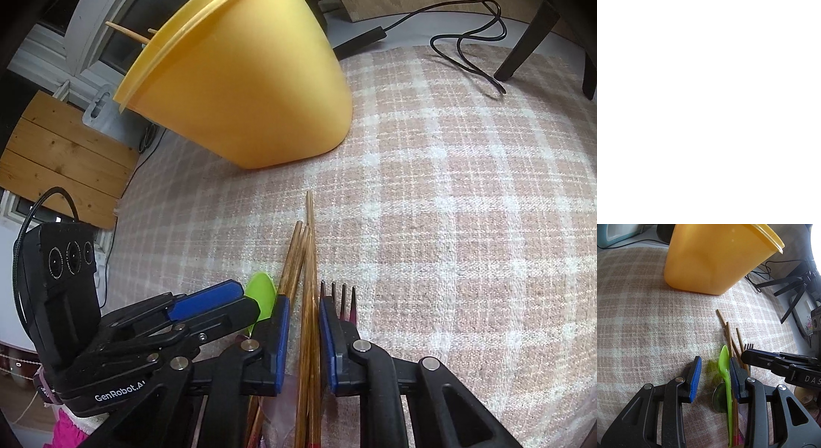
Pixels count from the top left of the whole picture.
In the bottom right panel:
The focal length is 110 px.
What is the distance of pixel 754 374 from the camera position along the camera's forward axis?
167 mm

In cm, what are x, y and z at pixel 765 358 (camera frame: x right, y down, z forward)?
(7.0, 2.9, 11.7)

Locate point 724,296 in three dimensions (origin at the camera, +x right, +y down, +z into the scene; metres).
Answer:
(0.029, -0.075, 0.193)

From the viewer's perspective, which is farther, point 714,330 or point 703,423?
point 714,330

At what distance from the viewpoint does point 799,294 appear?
215 millimetres

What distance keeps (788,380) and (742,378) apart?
0.187 ft

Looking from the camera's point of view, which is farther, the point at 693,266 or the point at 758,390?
the point at 693,266

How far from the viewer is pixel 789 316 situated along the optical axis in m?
0.383

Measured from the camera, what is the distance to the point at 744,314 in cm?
20.5

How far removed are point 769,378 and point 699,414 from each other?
0.518ft

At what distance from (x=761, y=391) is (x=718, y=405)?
82mm

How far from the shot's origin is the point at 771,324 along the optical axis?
252 millimetres

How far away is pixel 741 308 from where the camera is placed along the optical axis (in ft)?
0.672

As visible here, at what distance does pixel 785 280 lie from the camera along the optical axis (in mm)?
221

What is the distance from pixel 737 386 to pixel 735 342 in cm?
10.2

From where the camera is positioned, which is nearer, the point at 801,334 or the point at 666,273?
the point at 666,273

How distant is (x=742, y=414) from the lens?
0.426ft
